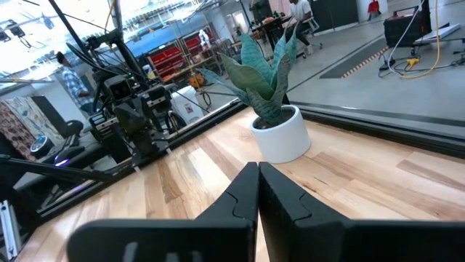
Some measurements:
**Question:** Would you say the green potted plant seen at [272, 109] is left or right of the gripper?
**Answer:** Confirmed: right.

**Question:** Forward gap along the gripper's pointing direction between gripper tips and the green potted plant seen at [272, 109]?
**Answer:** That'd be 308 mm.

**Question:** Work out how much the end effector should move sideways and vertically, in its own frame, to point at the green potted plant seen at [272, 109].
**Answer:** It's 54 mm to the right and 53 mm down in the gripper's frame.

